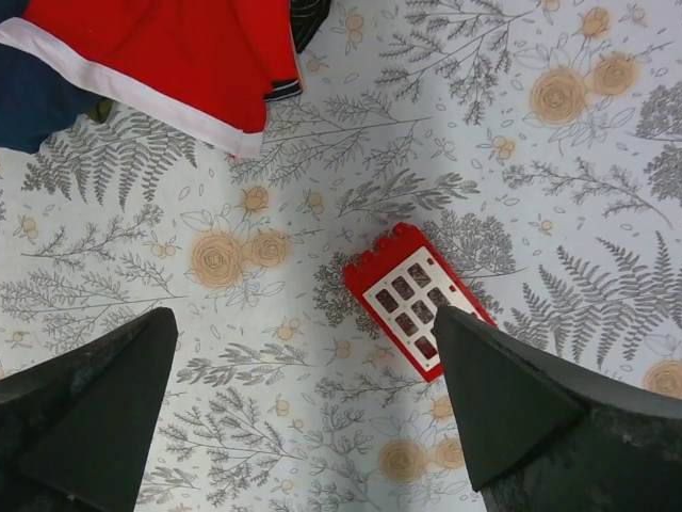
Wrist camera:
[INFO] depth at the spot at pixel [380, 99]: 34.3 centimetres.
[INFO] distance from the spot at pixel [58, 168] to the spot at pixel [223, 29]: 17.1 centimetres.
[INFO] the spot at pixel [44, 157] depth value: 34.0 centimetres.
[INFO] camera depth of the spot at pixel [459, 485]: 38.0 centimetres.
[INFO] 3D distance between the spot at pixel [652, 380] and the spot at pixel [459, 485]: 17.2 centimetres.
